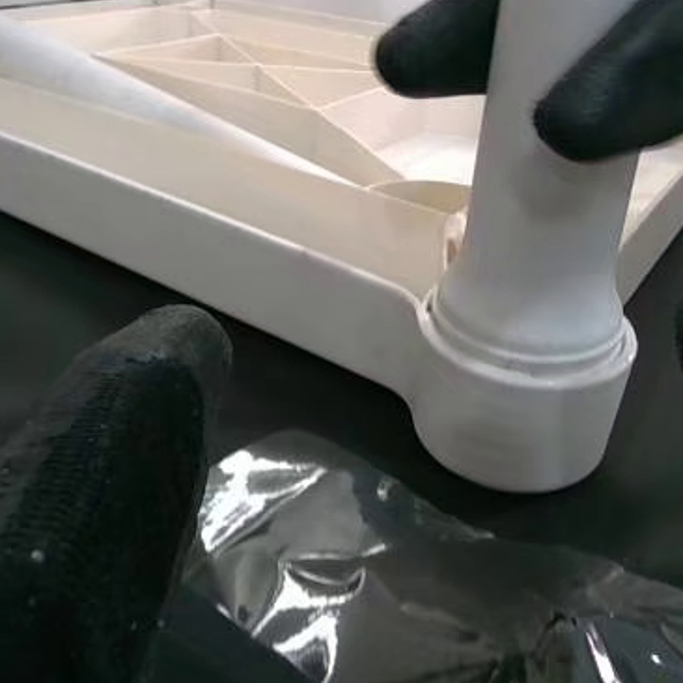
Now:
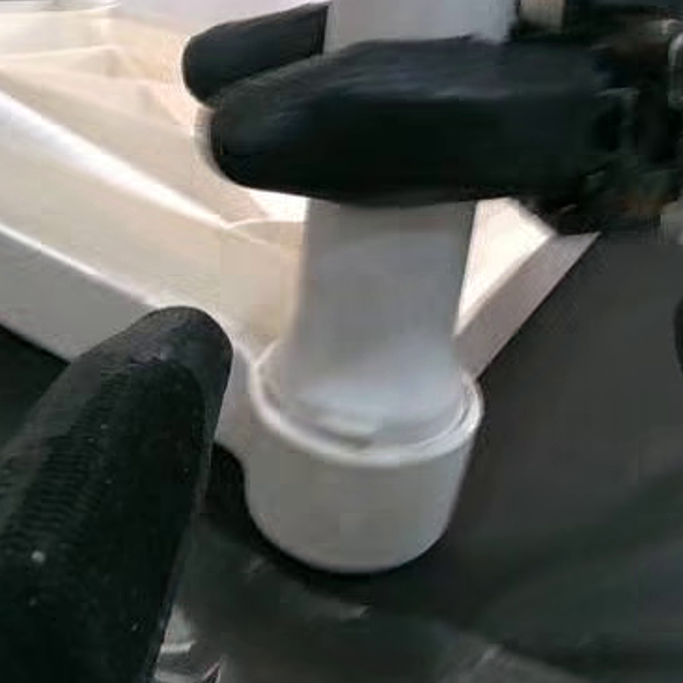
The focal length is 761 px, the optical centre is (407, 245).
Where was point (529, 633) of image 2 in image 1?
[656, 555]
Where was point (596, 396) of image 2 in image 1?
out of view
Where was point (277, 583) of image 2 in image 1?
[410, 506]
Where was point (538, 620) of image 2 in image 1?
[665, 544]
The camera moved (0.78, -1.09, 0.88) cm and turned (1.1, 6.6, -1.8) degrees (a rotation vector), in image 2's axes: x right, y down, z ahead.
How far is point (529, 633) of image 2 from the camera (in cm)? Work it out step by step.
In image 1: (656, 555)
Lens distortion: small
Without the rotation = (656, 555) rotated by (-1.1, -6.6, 1.8) degrees = (554, 569)
Disparity in y = 569 - 633 = -64 px
Pixels from centre = 569 - 245 = 324 px
Depth = (focal length * move down - pixels from centre * move ahead) / disparity = (761 * (-1.09) - 324 * 0.88) / (-64) = (-829.49 - 285.12) / (-64) = -1114.61 / (-64) = 17.4 cm
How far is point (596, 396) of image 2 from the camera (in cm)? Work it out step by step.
In image 1: out of view, so can't triangulate
Depth ~ 27.2 cm
